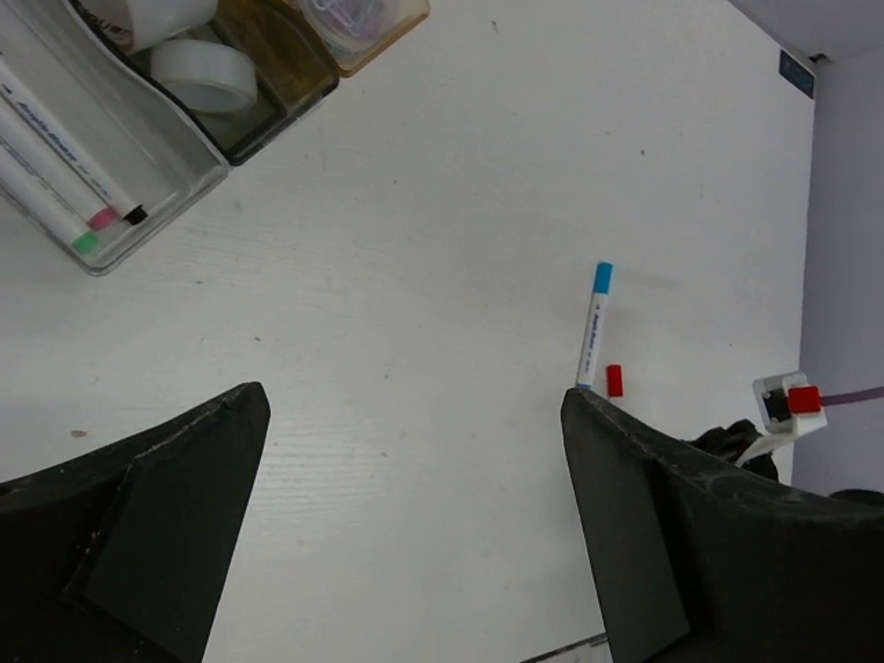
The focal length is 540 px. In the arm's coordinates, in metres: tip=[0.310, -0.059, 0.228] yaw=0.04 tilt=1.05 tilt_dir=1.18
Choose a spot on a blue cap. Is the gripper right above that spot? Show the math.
Blue cap: at (605, 270)
Going straight down, the gripper lands at: (218, 371)
Offset right in the image ~ 0.340 m
Offset up in the image ~ 0.086 m
Image right, in the arm's axes = (cos(yaw), sin(yaw)) = (cos(0.04), sin(0.04)) = (0.999, 0.040)
Image up, in the arm's axes = (-sin(yaw), cos(yaw)) = (-0.040, 0.999)
Move = offset right * image right + offset up * image up = 0.340 * (0.999, 0.040) + 0.086 * (-0.040, 0.999) = (0.336, 0.100) m
Goal = tip + move = (0.310, -0.059) + (0.336, 0.100) = (0.646, 0.041) m
Length of the move = sqrt(0.336**2 + 0.100**2) = 0.351 m
Lined up (within 0.02 m)? 0.351 >= 0.02, so no
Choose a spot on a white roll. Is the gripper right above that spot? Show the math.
White roll: at (213, 79)
Going straight down, the gripper lands at: (218, 371)
Offset right in the image ~ -0.018 m
Offset up in the image ~ 0.148 m
Image right, in the arm's axes = (cos(yaw), sin(yaw)) = (cos(0.04), sin(0.04)) = (0.999, 0.040)
Image up, in the arm's axes = (-sin(yaw), cos(yaw)) = (-0.040, 0.999)
Move = offset right * image right + offset up * image up = -0.018 * (0.999, 0.040) + 0.148 * (-0.040, 0.999) = (-0.024, 0.147) m
Goal = tip + move = (0.310, -0.059) + (-0.024, 0.147) = (0.286, 0.088) m
Length of the move = sqrt((-0.024)**2 + 0.147**2) = 0.149 m
Lined up (within 0.02 m)? 0.149 >= 0.02, so no
